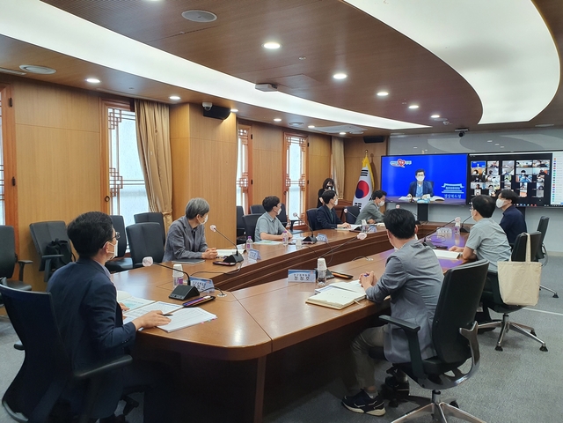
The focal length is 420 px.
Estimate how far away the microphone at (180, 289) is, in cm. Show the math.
Edge pixels: (148, 256), (185, 300)
Physical span parallel to the image plane ≈ 35.1 cm
Apparent span = √((185 − 148)² + (300 − 256)²) = 57 px
Depth = focal length × physical span / apparent span = 420 × 35.1 / 57 = 258.6 cm
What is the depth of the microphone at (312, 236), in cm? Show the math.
Edge pixels: (296, 212), (308, 243)
Physical span parallel to the image plane ≈ 41.5 cm
Apparent span = √((308 − 296)² + (243 − 212)²) = 33 px
Depth = focal length × physical span / apparent span = 420 × 41.5 / 33 = 528.2 cm
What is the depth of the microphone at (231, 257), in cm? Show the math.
Edge pixels: (214, 224), (230, 263)
Physical span parallel to the image plane ≈ 40.8 cm
Apparent span = √((230 − 214)² + (263 − 224)²) = 42 px
Depth = focal length × physical span / apparent span = 420 × 40.8 / 42 = 408.0 cm
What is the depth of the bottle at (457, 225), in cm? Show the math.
Edge pixels: (458, 216), (457, 235)
Physical span parallel to the image plane ≈ 25.5 cm
Apparent span = √((458 − 457)² + (235 − 216)²) = 19 px
Depth = focal length × physical span / apparent span = 420 × 25.5 / 19 = 563.7 cm
